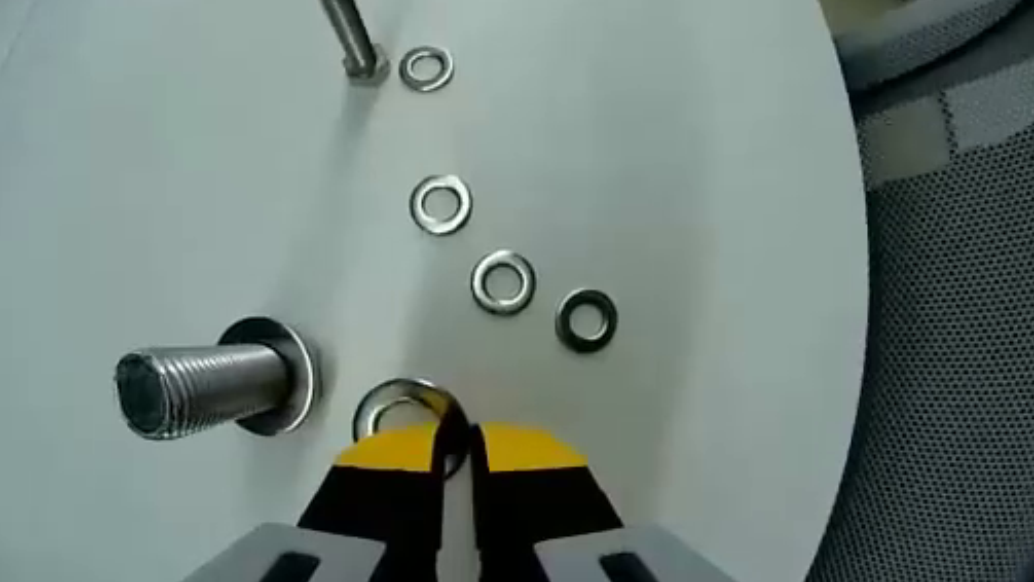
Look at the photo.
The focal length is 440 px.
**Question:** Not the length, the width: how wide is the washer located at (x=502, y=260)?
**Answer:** 0.8 inches

